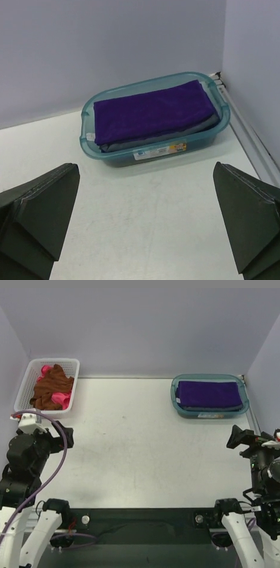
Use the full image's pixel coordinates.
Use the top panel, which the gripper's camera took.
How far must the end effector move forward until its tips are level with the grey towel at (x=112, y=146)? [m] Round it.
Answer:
About 0.26 meters.
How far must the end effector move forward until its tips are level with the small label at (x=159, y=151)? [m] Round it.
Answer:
About 0.24 meters.
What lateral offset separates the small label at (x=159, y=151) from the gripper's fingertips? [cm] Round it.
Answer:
3 centimeters right, approximately.
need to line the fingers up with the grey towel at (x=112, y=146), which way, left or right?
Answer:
I'm going with left.
